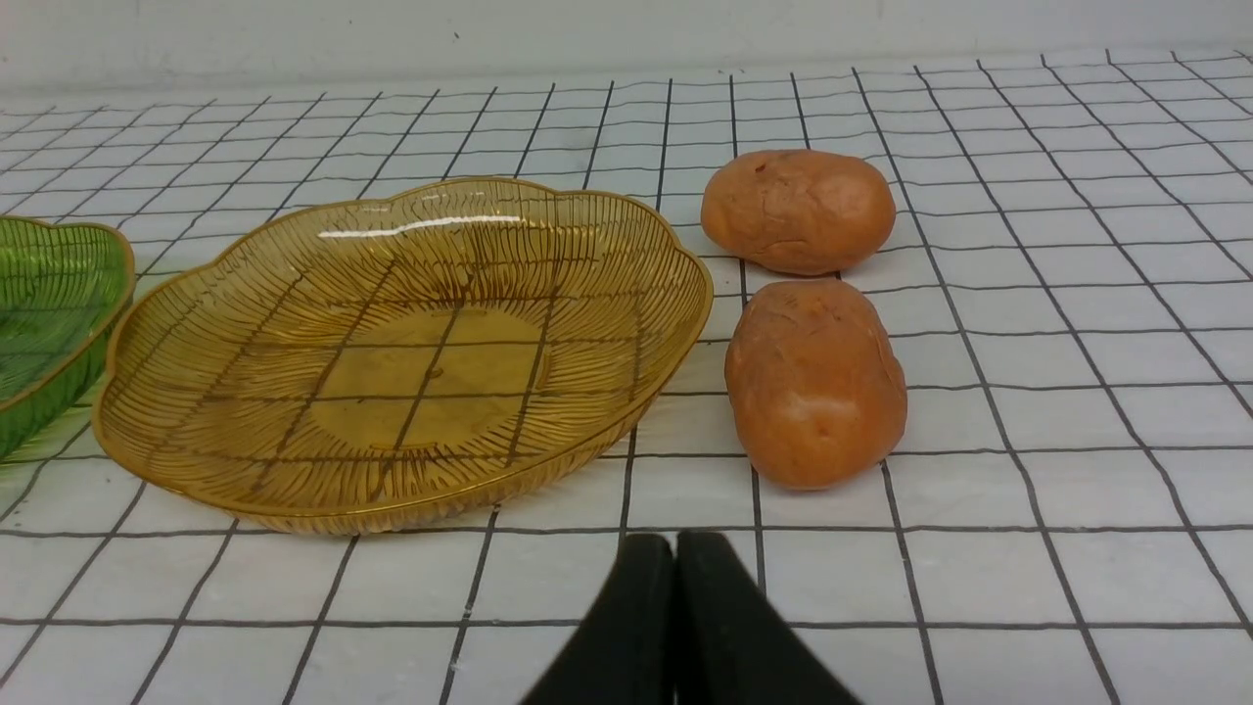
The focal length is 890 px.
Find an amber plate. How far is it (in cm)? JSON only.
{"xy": [424, 344], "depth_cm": 42.6}
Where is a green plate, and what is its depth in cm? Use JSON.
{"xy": [67, 262], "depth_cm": 47.1}
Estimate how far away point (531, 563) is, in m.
0.310
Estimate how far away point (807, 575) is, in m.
0.298
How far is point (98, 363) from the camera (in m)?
0.388
